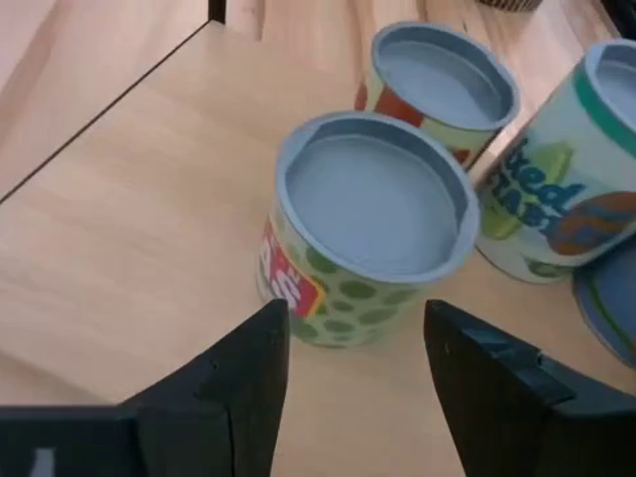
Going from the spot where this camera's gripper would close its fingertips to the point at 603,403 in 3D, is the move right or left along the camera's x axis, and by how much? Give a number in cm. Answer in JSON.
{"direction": "right", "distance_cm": 2.7}

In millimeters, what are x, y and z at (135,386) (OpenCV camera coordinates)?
(-59, 48, 138)

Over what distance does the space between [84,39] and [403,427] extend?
0.29 meters

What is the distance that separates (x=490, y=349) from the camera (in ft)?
0.25

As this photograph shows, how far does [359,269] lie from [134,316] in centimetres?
8.6

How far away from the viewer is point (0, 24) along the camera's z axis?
0.866 feet

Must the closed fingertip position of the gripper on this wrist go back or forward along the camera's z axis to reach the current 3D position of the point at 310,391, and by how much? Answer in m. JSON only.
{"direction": "forward", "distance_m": 0.041}

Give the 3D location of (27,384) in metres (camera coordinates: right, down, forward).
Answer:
(-0.114, 0.058, 0.168)

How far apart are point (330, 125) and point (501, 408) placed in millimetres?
93

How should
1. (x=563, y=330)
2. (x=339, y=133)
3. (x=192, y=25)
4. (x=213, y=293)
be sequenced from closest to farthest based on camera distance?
(x=339, y=133)
(x=213, y=293)
(x=563, y=330)
(x=192, y=25)

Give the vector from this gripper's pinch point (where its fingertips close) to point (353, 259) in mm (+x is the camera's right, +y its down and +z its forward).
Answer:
(-2, -14, 11)

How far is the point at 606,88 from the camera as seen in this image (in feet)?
0.49

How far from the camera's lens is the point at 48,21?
0.902ft

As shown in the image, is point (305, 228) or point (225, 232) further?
point (225, 232)

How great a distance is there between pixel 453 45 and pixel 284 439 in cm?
17.1

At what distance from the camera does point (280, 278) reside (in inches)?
5.34

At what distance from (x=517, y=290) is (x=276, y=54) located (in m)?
0.18

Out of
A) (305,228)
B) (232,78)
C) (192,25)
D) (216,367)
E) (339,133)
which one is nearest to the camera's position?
(216,367)

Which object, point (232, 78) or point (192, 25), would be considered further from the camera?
point (192, 25)

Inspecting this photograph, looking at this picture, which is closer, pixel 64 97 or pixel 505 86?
pixel 505 86

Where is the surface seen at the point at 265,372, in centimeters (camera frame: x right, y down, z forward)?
(-0.9, 2.3, 7.5)

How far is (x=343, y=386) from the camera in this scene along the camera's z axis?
0.504ft

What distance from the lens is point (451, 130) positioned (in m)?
0.16

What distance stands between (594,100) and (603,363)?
0.12 meters

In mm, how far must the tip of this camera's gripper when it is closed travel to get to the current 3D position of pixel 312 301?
26

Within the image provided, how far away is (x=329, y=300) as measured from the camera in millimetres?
126

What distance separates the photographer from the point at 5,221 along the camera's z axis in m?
0.16
